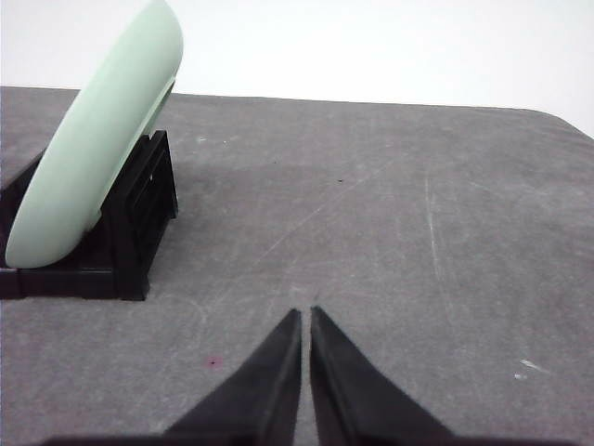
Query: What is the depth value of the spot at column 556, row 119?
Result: 0.666 m
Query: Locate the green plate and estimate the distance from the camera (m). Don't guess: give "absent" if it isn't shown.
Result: column 94, row 150, 0.208 m
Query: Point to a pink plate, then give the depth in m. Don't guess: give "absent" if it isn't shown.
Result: absent
